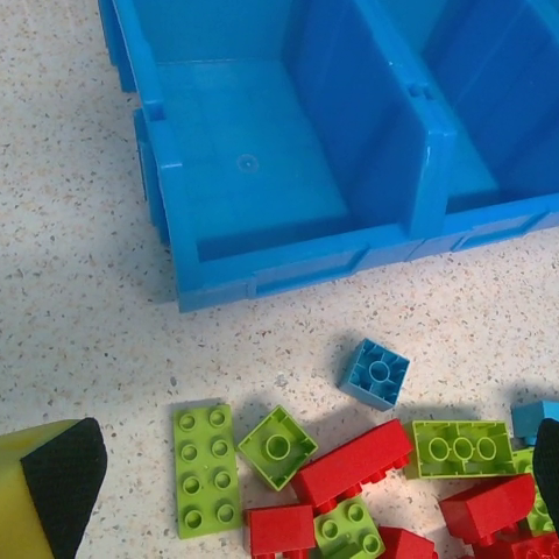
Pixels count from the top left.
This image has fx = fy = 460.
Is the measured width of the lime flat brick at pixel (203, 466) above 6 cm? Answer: No
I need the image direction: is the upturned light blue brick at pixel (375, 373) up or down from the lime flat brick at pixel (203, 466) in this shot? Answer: Up
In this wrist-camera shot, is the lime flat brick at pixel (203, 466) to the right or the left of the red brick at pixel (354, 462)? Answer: Left
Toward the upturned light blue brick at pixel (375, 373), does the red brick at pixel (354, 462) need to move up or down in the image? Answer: Up
